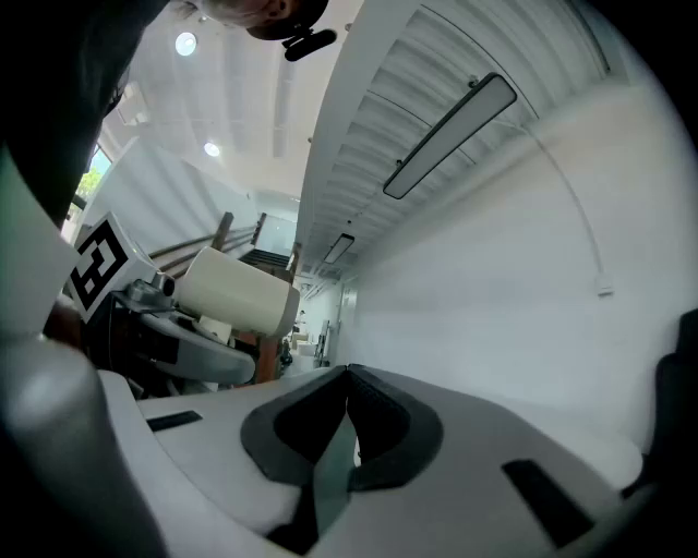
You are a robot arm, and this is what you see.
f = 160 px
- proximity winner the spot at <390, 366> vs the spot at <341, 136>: The spot at <341, 136>
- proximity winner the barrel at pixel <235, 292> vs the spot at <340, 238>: The barrel at pixel <235, 292>
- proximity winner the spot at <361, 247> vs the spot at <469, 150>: The spot at <469, 150>
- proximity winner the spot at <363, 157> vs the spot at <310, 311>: The spot at <363, 157>
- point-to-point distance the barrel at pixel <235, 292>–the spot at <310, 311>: 5.5 meters
